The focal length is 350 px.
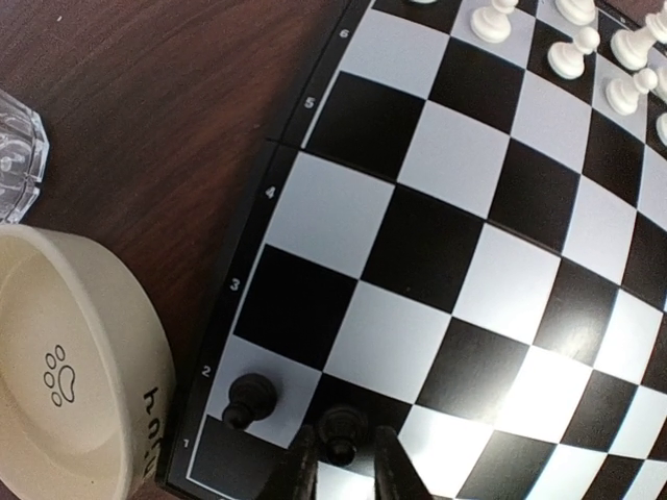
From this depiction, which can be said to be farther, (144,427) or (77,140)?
(77,140)

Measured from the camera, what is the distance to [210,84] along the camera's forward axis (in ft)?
0.418

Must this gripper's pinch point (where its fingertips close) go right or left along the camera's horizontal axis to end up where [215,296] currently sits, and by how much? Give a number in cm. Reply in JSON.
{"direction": "left", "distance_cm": 4.3}

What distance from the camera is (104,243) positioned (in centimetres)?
12.7

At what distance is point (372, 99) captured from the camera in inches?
4.29

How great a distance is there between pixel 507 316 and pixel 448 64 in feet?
0.296

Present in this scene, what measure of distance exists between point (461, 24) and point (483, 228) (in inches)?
3.15

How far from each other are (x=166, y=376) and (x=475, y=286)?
115mm

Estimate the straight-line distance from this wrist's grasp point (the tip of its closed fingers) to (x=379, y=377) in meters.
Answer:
0.023

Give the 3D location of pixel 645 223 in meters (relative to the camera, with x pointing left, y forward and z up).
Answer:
(-0.122, 0.105, 0.015)

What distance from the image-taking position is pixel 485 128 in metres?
0.108

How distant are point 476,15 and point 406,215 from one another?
8.4 cm

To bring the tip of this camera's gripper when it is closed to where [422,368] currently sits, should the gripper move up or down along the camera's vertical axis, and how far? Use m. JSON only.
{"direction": "up", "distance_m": 0.018}

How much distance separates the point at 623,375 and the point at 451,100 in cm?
12.5

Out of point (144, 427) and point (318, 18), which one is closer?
point (144, 427)

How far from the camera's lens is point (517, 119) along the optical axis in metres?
0.107

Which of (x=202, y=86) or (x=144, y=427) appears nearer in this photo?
(x=144, y=427)

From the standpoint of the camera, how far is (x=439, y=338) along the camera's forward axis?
107mm

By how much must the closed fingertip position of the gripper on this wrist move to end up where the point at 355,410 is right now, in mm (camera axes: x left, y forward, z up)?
(-3, 12, 5)

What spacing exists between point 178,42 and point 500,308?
174 millimetres

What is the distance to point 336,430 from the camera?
9.8cm

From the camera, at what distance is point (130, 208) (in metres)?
0.127

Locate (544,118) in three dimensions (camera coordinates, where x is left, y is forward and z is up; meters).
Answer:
(-0.074, 0.107, 0.052)

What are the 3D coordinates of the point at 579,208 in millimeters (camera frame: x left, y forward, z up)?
(-85, 106, 18)

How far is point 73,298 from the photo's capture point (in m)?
0.116
